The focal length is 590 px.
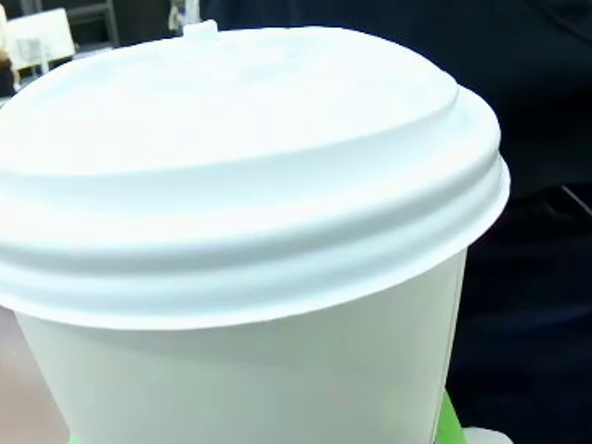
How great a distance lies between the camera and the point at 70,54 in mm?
4861

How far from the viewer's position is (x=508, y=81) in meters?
0.268

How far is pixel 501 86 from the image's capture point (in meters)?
0.269

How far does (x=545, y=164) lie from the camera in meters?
0.287

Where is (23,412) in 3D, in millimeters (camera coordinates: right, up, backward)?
(-172, -121, -334)

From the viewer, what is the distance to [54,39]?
4.695 metres

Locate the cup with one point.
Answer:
(234, 373)

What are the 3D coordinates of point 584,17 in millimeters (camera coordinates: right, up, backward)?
(141, 100, -253)

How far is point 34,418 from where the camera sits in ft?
1.073

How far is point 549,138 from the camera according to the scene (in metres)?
0.283

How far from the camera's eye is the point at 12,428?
0.319 meters
